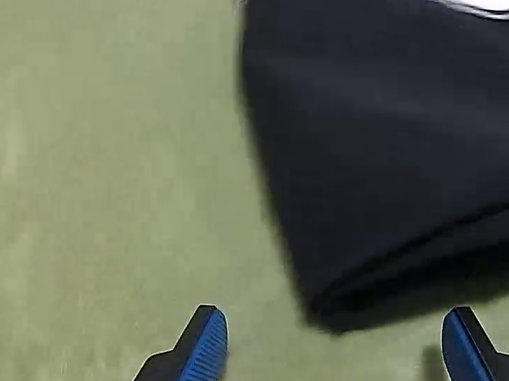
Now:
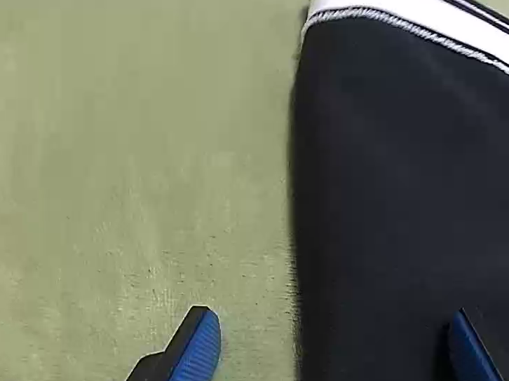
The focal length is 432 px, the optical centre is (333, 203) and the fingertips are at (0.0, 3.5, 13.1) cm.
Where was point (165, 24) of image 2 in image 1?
[133, 37]
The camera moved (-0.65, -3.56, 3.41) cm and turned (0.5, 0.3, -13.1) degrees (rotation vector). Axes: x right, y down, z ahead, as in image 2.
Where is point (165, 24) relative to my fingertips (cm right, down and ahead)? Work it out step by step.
Match in image 1: (133, 37)
Lens distortion: too large to triangulate
Estimated depth ≈ 20.1 cm
Right of the camera ≈ -8.9 cm
Down from the camera ≈ -9.5 cm
Offset = (right, down, depth) − fingertips = (-8.9, -9.5, 20.1) − (0.0, 3.5, 13.1) = (-8.9, -13.0, 7.0) cm
Would closing now pinch that exact spot? no
